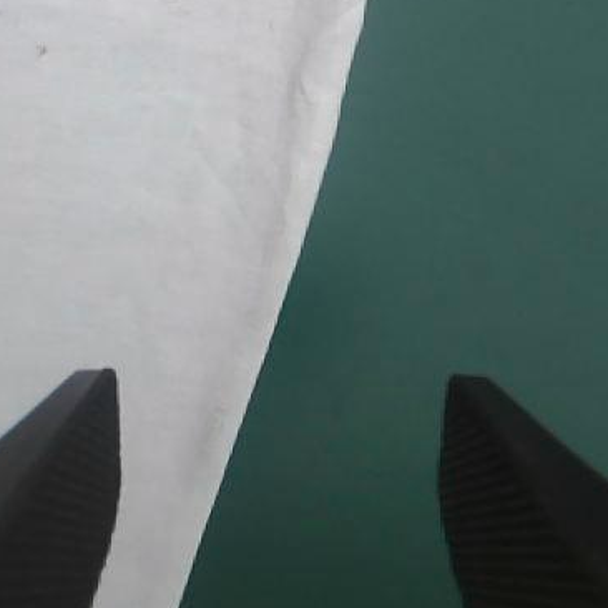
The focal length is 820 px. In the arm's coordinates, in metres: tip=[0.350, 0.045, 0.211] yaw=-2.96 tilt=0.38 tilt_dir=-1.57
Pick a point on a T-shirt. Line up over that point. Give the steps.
T-shirt: at (44, 87)
Going straight down, the gripper lands at: (246, 324)
Offset right in the image ~ -0.061 m
Offset up in the image ~ 0.069 m
Image right, in the arm's axes = (cos(yaw), sin(yaw)) = (cos(-2.96), sin(-2.96)) = (-0.984, -0.181)
Image up, in the arm's axes = (-sin(yaw), cos(yaw)) = (0.181, -0.984)
Move = offset right * image right + offset up * image up = -0.061 * (-0.984, -0.181) + 0.069 * (0.181, -0.984) = (0.073, -0.057) m
New position = tip + move = (0.350, 0.045) + (0.073, -0.057) = (0.423, -0.012) m
Distance to move = sqrt(0.073**2 + (-0.057)**2) = 0.093 m
Lined up to begin with (within 0.02 m)? 0.093 >= 0.02, so no
